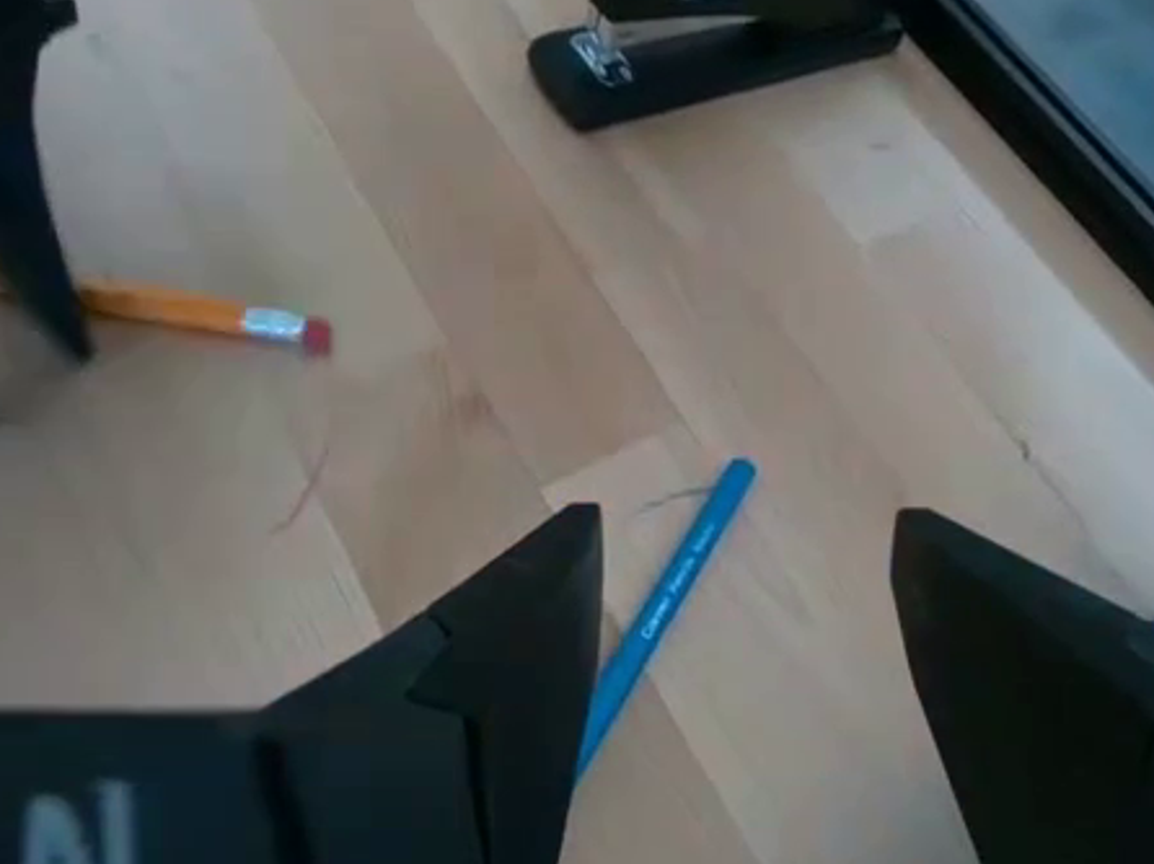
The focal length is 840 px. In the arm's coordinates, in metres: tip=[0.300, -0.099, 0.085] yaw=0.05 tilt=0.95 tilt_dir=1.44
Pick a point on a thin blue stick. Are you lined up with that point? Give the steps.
Thin blue stick: pixel (622, 671)
Where the gripper would land, going straight down: (610, 720)
Error right in the picture ≈ 0.003 m
Error up in the picture ≈ 0.011 m
Picture right, in the arm's axes = (cos(yaw), sin(yaw)) = (cos(0.05), sin(0.05)) = (0.999, 0.050)
Picture up, in the arm's axes = (-sin(yaw), cos(yaw)) = (-0.050, 0.999)
Move = error right · picture right + error up · picture up = 0.003 · (0.999, 0.050) + 0.011 · (-0.050, 0.999) = (0.002, 0.011) m
Target = tip + move = (0.300, -0.099) + (0.002, 0.011) = (0.302, -0.088) m
Distance to move = √(0.002² + 0.011²) = 0.011 m
Lined up (within 0.02 m)? 0.011 < 0.02, so yes
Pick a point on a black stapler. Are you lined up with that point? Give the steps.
Black stapler: pixel (782, 32)
Where the gripper would land, going straight down: (610, 720)
Error right in the picture ≈ 0.052 m
Error up in the picture ≈ 0.243 m
Picture right, in the arm's axes = (cos(yaw), sin(yaw)) = (cos(0.05), sin(0.05)) = (0.999, 0.050)
Picture up, in the arm's axes = (-sin(yaw), cos(yaw)) = (-0.050, 0.999)
Move = error right · picture right + error up · picture up = 0.052 · (0.999, 0.050) + 0.243 · (-0.050, 0.999) = (0.040, 0.245) m
Target = tip + move = (0.300, -0.099) + (0.040, 0.245) = (0.340, 0.146) m
Distance to move = √(0.040² + 0.245²) = 0.248 m
Lined up (within 0.02 m)? 0.248 ≥ 0.02, so no
